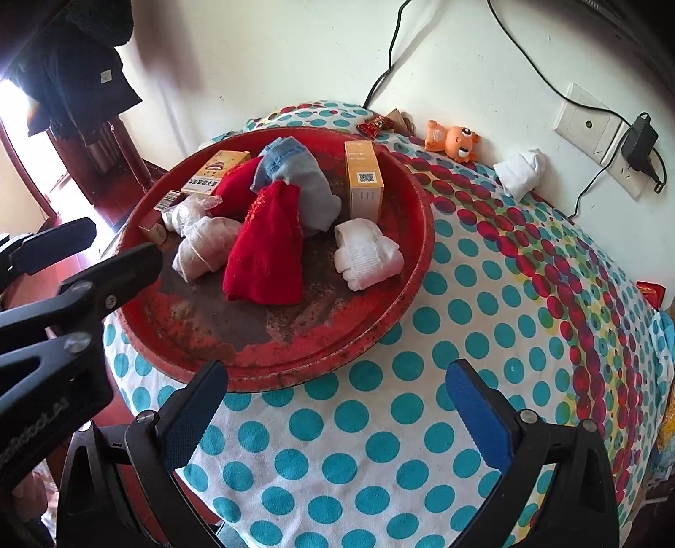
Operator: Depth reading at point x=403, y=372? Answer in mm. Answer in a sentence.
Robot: Its depth is about 186 mm.
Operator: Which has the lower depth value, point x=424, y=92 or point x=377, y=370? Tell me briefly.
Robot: Looks like point x=377, y=370.
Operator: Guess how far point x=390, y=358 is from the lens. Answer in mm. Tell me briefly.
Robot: About 192 mm.
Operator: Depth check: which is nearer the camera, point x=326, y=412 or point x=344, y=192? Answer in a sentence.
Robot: It's point x=326, y=412.
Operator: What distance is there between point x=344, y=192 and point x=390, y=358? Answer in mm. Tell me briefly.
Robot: Straight line: 190 mm.
